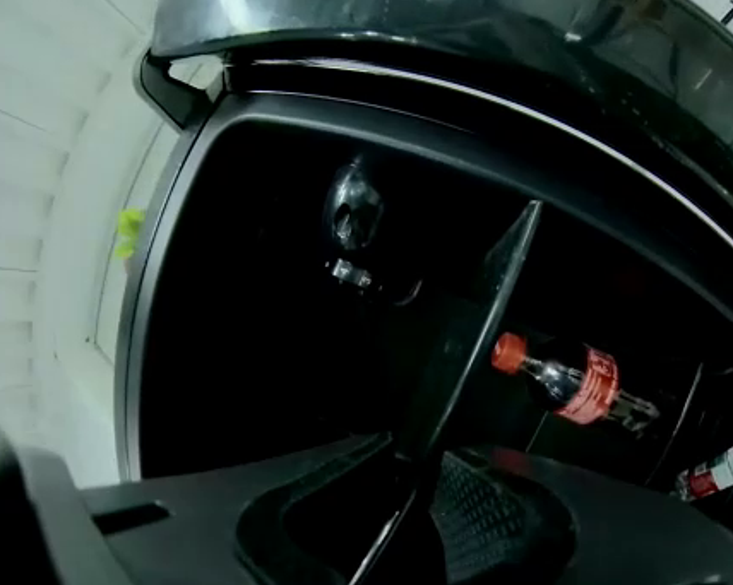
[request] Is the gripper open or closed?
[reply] The gripper looks open.
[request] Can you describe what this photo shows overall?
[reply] The view looks into a dark container or compartment with a dark grey rim, with a glossy dark surface above it and a pale area to the left. A bottle with a red cap and red label lies inside on the right, part of another bottle with a red and white label shows at the right edge, and a shiny dark object sits further left. Dark gripper parts are visible along the bottom.
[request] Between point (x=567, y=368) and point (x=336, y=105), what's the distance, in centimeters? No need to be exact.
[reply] 21 cm.
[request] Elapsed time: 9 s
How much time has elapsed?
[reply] 9 seconds
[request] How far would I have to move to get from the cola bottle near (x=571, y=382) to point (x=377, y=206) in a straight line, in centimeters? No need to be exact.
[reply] 18 cm.
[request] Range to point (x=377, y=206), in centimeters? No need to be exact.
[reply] 13 cm.
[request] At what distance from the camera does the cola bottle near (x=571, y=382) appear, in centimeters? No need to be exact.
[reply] 14 cm.
